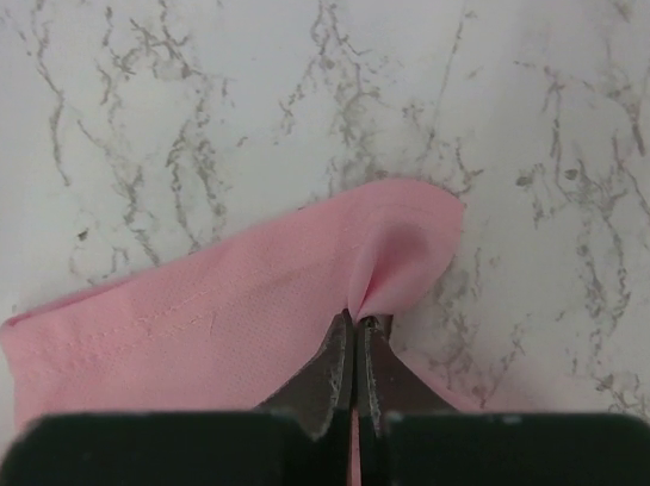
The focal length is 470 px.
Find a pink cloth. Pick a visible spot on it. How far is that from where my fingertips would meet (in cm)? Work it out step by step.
Where the fingertips would meet: at (356, 327), depth ≈ 14.9 cm
Pink cloth: at (206, 331), depth ≈ 15.0 cm
Ahead = object depth - fingertip depth = 15.0 - 14.9 = 0.1 cm
Right of the fingertips ≈ -4.8 cm
Down from the fingertips ≈ 0.2 cm
Total distance = √(ahead² + right² + down²) = √(0.1² + (-4.8)² + 0.2²) = 4.8 cm
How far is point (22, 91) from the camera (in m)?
0.15
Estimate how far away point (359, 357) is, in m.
0.11
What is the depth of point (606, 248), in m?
0.16
